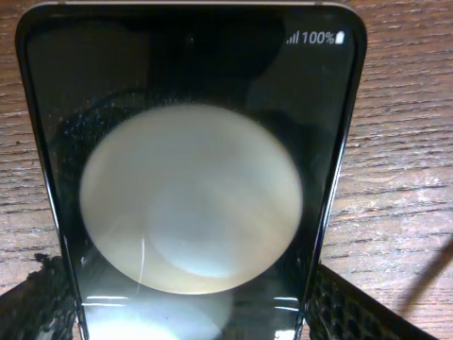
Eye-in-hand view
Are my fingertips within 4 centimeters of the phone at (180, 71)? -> no
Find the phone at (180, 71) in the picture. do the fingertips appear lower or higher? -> lower
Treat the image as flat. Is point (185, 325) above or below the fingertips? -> below
